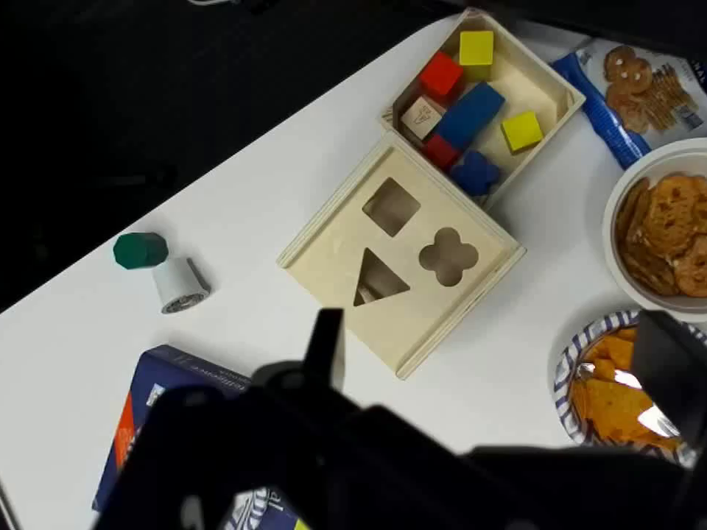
1. Range to pixel (120, 403)?
about 64.5 centimeters
2. Range to pixel (358, 81)?
about 55.5 centimeters
3. Range to pixel (57, 423)?
about 66.9 centimeters
4. Range to pixel (511, 103)?
about 51.2 centimeters
5. Range to pixel (468, 411)?
about 54.3 centimeters
